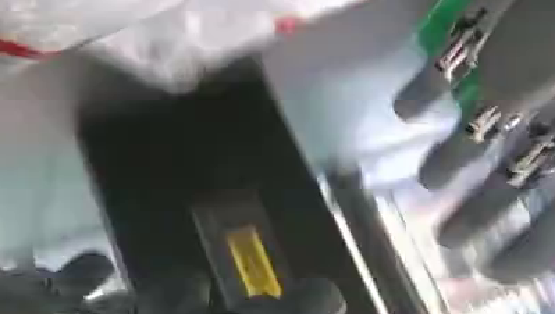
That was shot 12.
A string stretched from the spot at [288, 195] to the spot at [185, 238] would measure 7 centimetres.
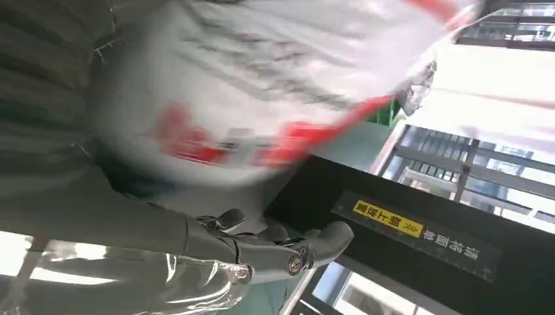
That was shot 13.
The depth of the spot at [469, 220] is 33 centimetres.
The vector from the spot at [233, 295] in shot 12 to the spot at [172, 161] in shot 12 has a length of 9 centimetres.
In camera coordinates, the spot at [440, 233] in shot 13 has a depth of 33 centimetres.
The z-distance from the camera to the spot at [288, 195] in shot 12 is 38 centimetres.
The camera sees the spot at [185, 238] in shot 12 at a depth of 35 centimetres.
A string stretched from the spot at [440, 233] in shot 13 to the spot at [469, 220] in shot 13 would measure 4 centimetres.
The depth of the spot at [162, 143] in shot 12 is 38 centimetres.
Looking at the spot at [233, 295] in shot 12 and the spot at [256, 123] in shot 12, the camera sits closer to the spot at [233, 295] in shot 12.
